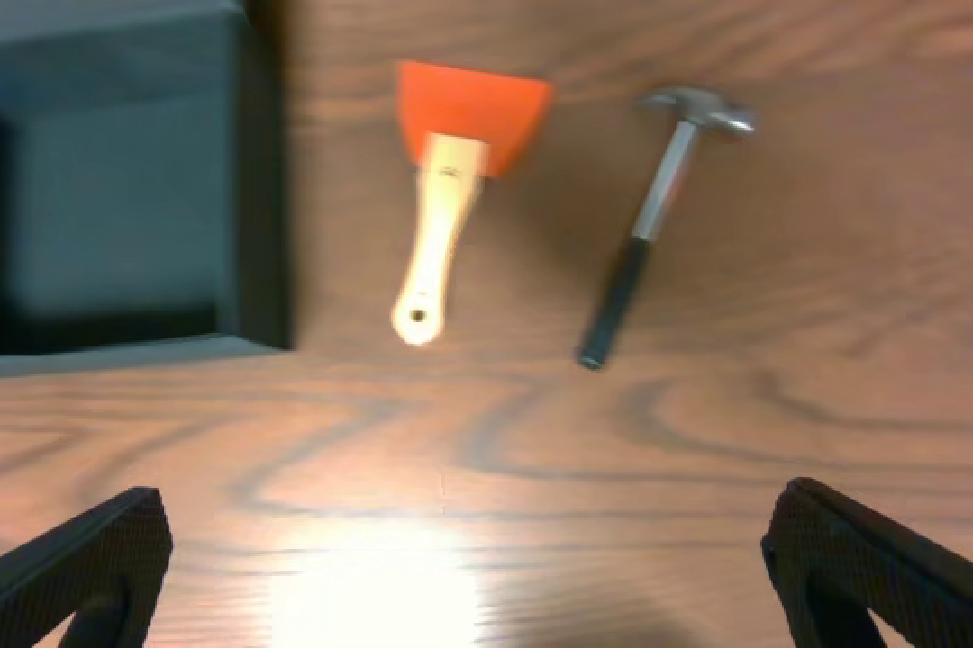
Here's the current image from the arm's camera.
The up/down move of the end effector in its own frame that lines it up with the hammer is 4.1 centimetres up.
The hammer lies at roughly 35.7 centimetres from the camera.
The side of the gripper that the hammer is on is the right.
